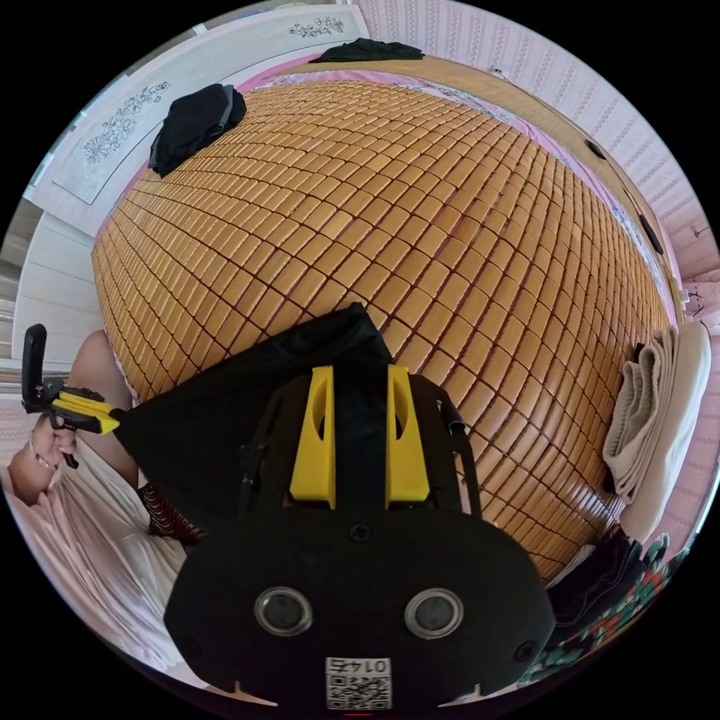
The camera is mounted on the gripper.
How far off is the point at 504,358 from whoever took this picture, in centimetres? 20.4
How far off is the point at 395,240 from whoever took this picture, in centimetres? 22.5
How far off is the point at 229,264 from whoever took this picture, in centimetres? 23.3
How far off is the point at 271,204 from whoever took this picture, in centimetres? 23.7
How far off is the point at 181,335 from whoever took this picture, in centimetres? 23.6
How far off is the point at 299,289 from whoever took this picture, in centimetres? 22.6
